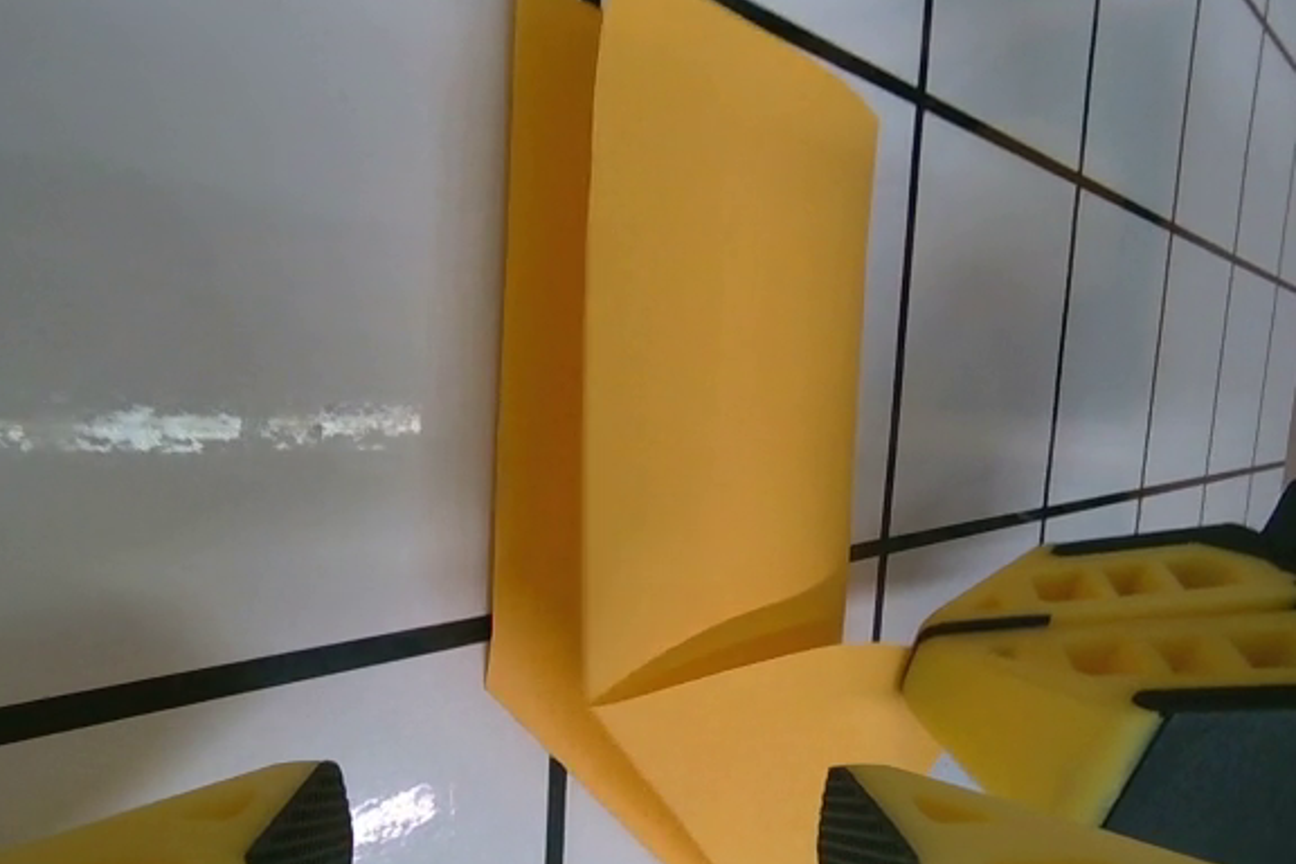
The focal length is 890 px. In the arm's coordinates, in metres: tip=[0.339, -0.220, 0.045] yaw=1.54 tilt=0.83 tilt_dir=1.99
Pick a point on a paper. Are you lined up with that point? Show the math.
Paper: pixel (689, 205)
Spot straight below the gripper: (396, 710)
Offset right in the image ≈ 0.052 m
Offset up in the image ≈ 0.071 m
Image right, in the arm's axes = (cos(yaw), sin(yaw)) = (cos(1.54), sin(1.54)) = (0.031, 1.000)
Image up, in the arm's axes = (-sin(yaw), cos(yaw)) = (-1.000, 0.031)
Move = offset right × image right + offset up × image up = 0.052 × (0.031, 1.000) + 0.071 × (-1.000, 0.031) = (-0.069, 0.054) m
New position = tip + move = (0.339, -0.220) + (-0.069, 0.054) = (0.270, -0.166) m
Distance to move = √((-0.069)² + 0.054²) = 0.088 m
Lined up (within 0.02 m)? 0.088 ≥ 0.02, so no
